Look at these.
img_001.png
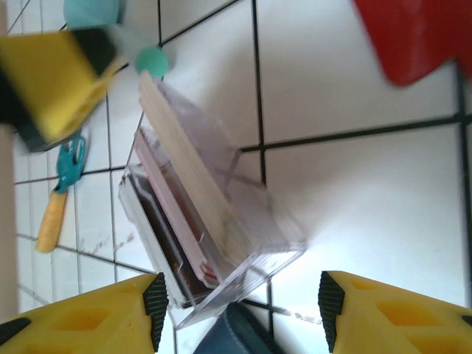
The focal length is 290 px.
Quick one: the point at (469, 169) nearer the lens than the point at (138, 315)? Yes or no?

No.

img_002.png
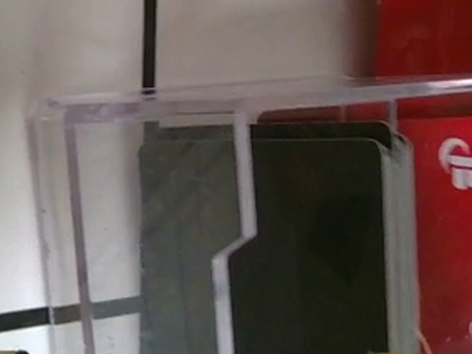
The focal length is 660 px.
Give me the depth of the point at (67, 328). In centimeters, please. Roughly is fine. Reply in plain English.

Looking through the camera, the point at (67, 328) is about 14 centimetres away.

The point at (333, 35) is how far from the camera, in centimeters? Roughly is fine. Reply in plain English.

In this image, the depth of the point at (333, 35) is roughly 19 centimetres.

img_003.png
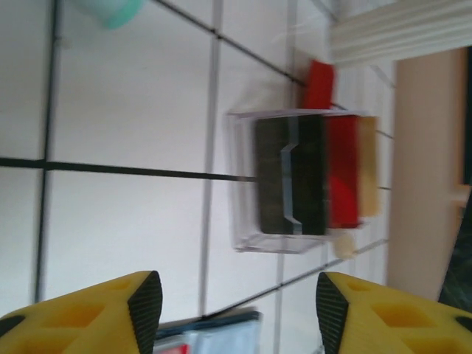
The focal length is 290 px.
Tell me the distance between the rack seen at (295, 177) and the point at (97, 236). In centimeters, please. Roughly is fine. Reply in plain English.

distance from the rack seen at (295, 177) to the point at (97, 236) is roughly 14 centimetres

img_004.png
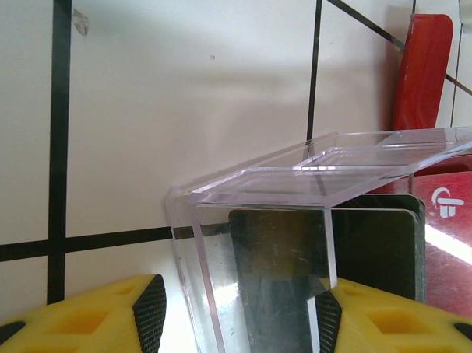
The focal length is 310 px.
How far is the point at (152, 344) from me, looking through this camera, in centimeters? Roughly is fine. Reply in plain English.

The range from the camera to the point at (152, 344) is 8 centimetres.

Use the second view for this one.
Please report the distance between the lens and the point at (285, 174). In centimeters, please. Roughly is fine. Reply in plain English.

The estimated depth of the point at (285, 174) from the camera is 13 centimetres.

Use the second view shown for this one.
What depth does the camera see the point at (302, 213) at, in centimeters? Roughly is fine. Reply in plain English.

The distance between the lens and the point at (302, 213) is 13 centimetres.

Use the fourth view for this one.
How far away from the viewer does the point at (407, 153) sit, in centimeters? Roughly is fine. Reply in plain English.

The point at (407, 153) has a depth from the camera of 11 centimetres.

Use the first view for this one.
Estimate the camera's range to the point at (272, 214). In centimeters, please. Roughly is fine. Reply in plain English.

The range from the camera to the point at (272, 214) is 16 centimetres.

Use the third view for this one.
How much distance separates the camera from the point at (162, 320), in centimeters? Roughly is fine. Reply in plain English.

Relative to the camera, the point at (162, 320) sits at a depth of 18 centimetres.

